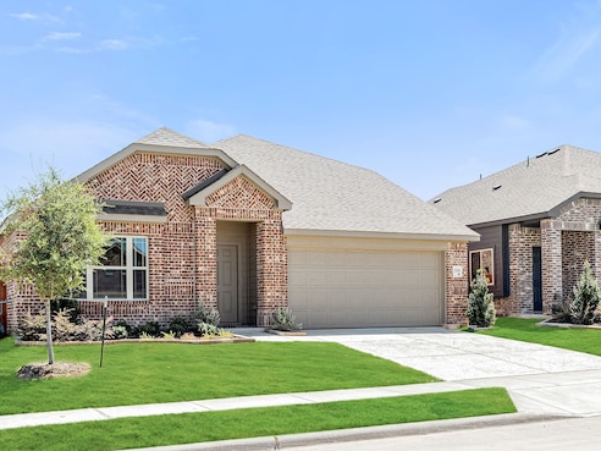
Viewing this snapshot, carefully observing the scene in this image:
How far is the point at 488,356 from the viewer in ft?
62.0

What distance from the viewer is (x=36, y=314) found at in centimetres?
1850

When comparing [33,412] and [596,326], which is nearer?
[33,412]

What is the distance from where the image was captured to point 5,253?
13.9 meters

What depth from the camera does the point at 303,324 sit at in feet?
75.1

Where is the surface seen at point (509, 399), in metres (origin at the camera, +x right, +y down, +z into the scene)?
(3.57, 2.96, 13.25)

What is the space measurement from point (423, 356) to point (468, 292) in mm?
8753

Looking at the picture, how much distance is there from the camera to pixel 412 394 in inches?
528

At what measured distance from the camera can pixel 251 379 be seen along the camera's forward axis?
13950mm

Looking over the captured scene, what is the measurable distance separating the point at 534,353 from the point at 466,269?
6172 millimetres

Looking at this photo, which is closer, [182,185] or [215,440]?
[215,440]

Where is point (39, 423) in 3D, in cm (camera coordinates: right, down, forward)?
(-350, 266, 1017)

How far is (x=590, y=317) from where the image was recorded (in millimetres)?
24294

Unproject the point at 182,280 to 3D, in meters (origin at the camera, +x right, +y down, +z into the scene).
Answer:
(-3.19, 1.49, 20.65)

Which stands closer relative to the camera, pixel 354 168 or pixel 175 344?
pixel 175 344

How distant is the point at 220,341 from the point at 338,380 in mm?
4809

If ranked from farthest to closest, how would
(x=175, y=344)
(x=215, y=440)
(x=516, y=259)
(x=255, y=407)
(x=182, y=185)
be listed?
(x=516, y=259)
(x=182, y=185)
(x=175, y=344)
(x=255, y=407)
(x=215, y=440)

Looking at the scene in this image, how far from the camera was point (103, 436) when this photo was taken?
9.64m

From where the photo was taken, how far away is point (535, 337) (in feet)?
73.0

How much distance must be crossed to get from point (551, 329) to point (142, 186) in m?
13.3

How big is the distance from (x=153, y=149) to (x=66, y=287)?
740cm

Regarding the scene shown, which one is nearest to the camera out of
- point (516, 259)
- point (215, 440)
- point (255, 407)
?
point (215, 440)

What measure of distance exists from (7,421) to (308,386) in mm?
5355
